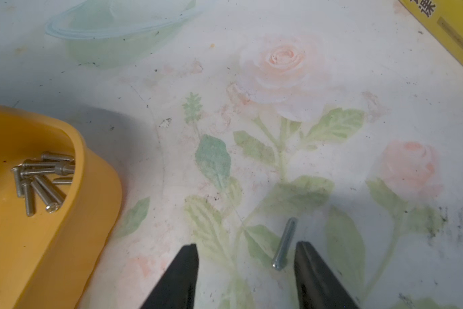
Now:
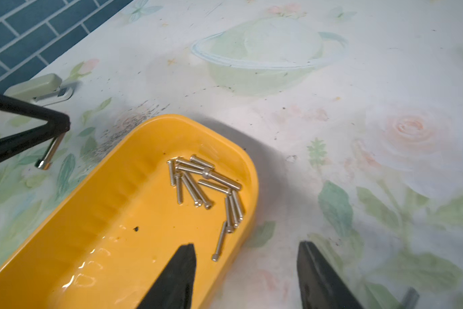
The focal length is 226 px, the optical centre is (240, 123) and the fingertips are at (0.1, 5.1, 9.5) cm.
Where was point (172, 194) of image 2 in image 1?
[21, 207]
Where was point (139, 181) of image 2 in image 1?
out of view
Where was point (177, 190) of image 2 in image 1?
[26, 200]
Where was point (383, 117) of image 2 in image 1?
[257, 53]
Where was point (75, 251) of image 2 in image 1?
out of view
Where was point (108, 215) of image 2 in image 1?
out of view
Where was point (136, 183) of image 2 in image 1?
out of view
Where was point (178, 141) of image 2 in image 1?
[20, 141]
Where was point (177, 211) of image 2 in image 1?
[29, 226]
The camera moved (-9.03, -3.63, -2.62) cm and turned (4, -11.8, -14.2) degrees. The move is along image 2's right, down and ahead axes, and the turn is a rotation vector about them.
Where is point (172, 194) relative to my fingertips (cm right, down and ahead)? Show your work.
In image 1: (21, 207)
Lens distortion: small
Corrected for the turn = (21, 207) rotated by (-4, 11.8, 14.2) degrees = (81, 167)
Shift in x = 81 - 172 = -91 px
Pixels from centre = 81 - 240 = -159 px
Depth = (focal length × move right - pixels from centre × move ahead) / shift = (226 × (-9.03) - (-159) × (-2.62)) / (-91) = (-2040.78 - 416.58) / (-91) = -2457.36 / (-91) = 27.0 cm
Right of the camera ≈ -8.1 cm
Down from the camera ≈ 7.9 cm
From the fingertips = (right, down, depth) - fingertips = (-8.1, 7.9, 27.0) - (0.1, 5.1, 9.5) = (-8.2, 2.8, 17.5) cm
Would closing now pinch that exact spot? no
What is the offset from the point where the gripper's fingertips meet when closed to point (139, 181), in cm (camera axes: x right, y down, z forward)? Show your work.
In image 1: out of view, so can't triangulate
Depth ≈ 28.2 cm
Right of the camera ≈ -12.6 cm
Down from the camera ≈ 6.8 cm
From the fingertips = (right, down, depth) - fingertips = (-12.6, 6.8, 28.2) - (0.1, 5.1, 9.5) = (-12.7, 1.7, 18.7) cm
Would closing now pinch that exact spot? no
